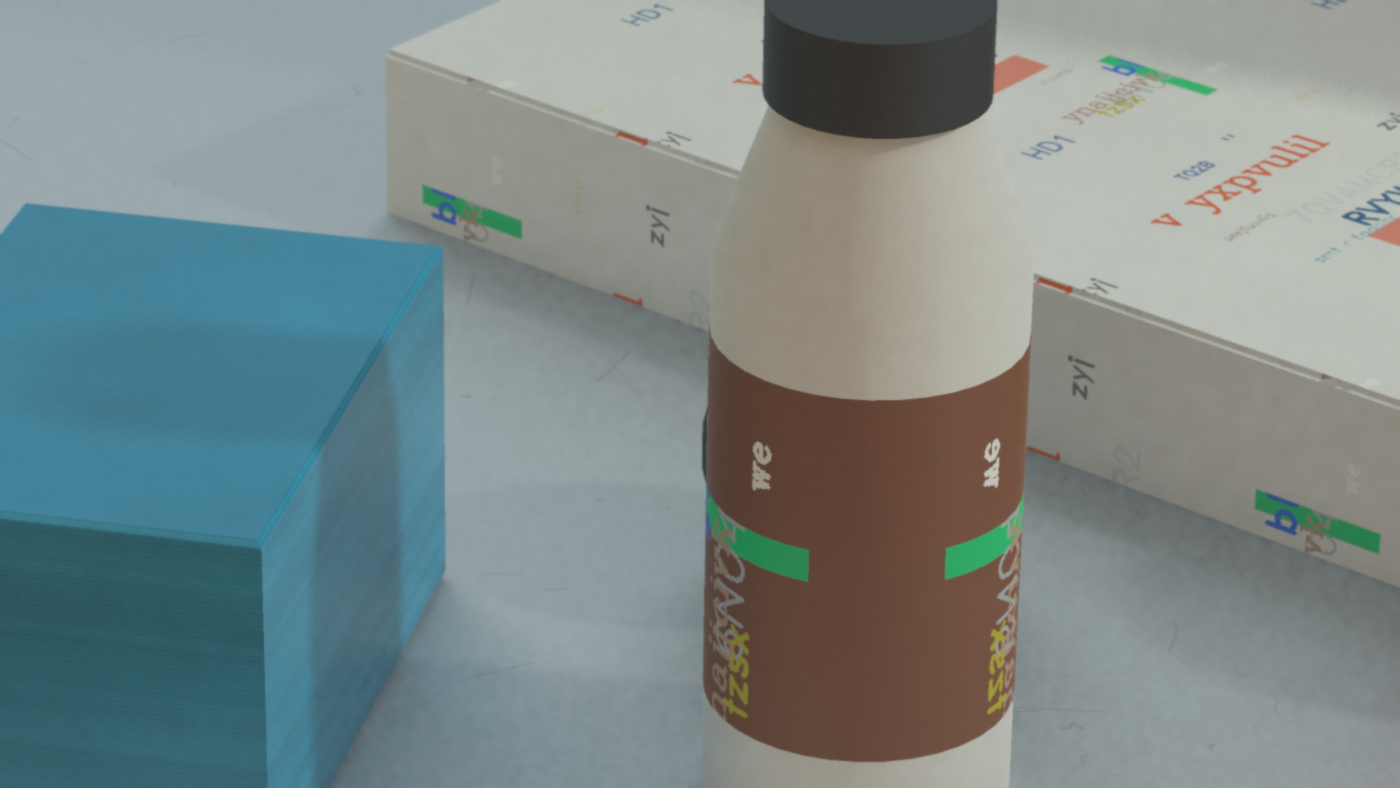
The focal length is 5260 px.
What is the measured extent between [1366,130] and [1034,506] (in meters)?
0.10

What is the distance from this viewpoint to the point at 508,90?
34.08 inches

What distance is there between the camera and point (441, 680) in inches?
29.54

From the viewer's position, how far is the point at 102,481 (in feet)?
2.25

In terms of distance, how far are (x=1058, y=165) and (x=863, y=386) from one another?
172 millimetres

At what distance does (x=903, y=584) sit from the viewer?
69.1 cm

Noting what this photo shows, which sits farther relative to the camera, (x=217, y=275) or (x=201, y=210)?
(x=201, y=210)

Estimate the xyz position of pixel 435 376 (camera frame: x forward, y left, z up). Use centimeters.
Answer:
(75.8, 3.8, 0.3)

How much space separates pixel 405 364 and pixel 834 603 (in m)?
0.08

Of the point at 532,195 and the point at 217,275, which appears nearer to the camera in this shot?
the point at 217,275

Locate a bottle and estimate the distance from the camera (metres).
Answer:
(867, 412), 0.679 metres

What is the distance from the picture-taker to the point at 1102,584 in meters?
0.78

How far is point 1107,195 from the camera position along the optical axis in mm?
832

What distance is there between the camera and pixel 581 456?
0.81 m

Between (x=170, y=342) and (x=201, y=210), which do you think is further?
(x=201, y=210)

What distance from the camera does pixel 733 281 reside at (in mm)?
682

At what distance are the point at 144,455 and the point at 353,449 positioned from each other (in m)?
0.03

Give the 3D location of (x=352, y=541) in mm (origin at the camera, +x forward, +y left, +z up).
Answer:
(720, 48, -20)
